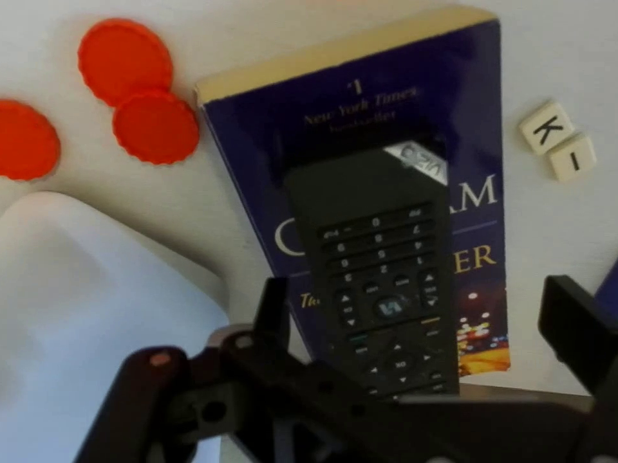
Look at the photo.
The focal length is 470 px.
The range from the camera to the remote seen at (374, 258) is 17 cm.
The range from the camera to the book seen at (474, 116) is 17 cm.
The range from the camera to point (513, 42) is 19 cm.
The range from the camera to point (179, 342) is 18 cm.
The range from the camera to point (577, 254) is 26 cm.
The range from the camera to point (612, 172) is 23 cm.
